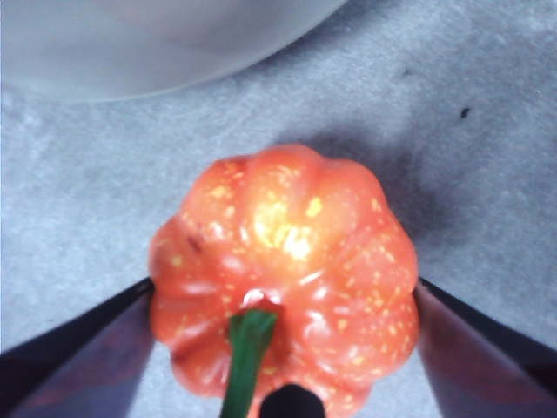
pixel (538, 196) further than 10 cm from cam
Yep
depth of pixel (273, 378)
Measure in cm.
~10.1 cm
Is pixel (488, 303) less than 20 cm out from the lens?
Yep
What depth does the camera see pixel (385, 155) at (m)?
~0.146 m
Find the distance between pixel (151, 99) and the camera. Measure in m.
~0.156 m
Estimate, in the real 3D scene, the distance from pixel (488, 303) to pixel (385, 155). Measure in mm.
~67 mm
